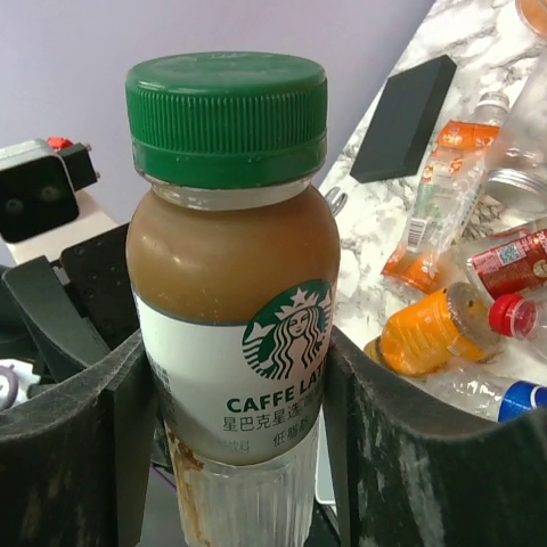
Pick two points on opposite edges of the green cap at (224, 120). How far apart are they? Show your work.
Actual size ≈ 3.7 cm
Endpoints: (129, 120), (325, 120)
Apparent size = 325 - 129 = 196 px
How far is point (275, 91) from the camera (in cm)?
7.5
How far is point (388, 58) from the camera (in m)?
0.72
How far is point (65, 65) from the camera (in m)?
0.58
